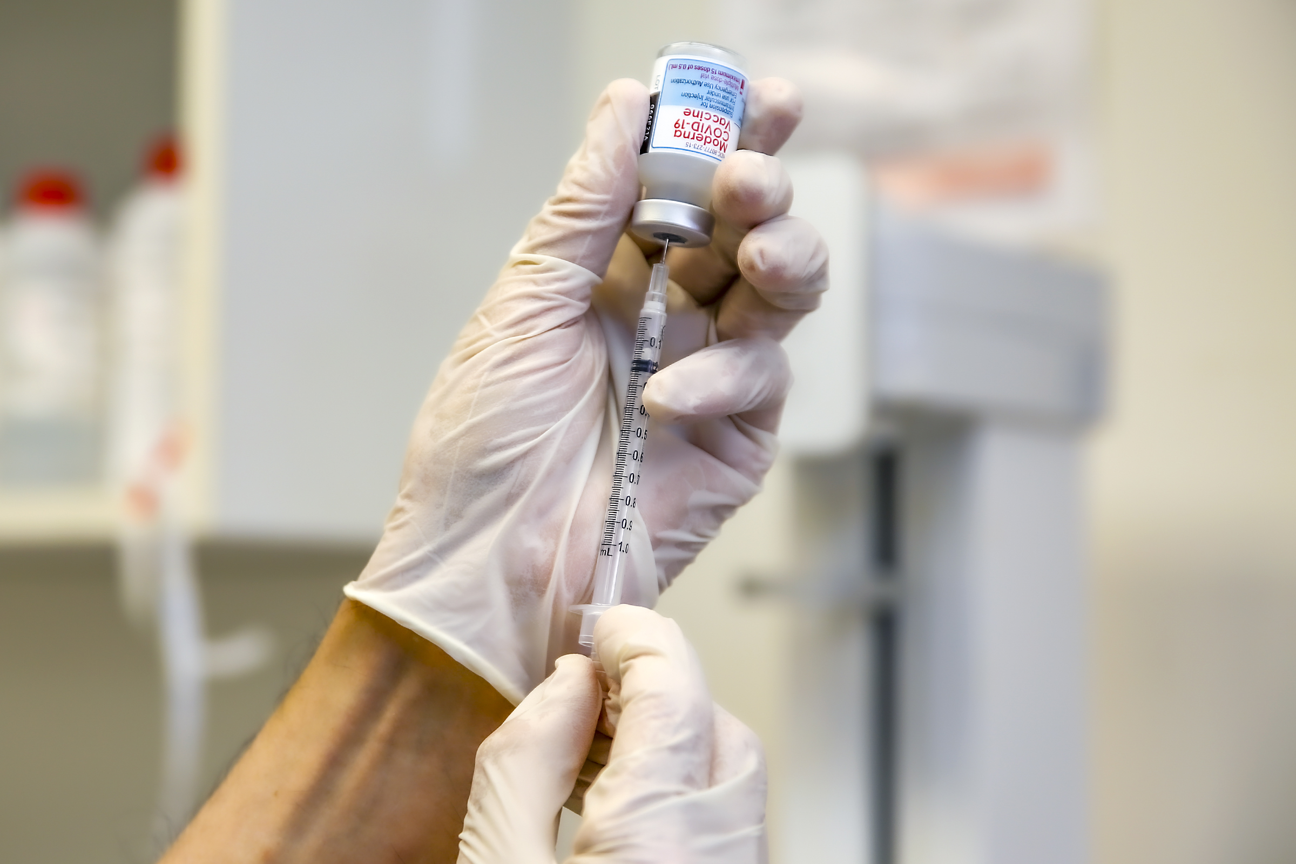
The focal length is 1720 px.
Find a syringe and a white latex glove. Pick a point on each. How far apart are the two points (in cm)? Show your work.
Syringe: at (630, 453), depth ~ 41.2 cm
White latex glove: at (559, 395), depth ~ 41.6 cm
Gap in the image plane ~ 2.2 cm
Depth gap = 41.6 - 41.2 = 0.4 cm
Straight-line distance = sqrt(gap in the image plane**2 + depth gap**2) = sqrt(2.2**2 + 0.4**2) = 2.2 cm
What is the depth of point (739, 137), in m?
0.40
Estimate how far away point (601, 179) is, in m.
0.40
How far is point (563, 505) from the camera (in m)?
0.42
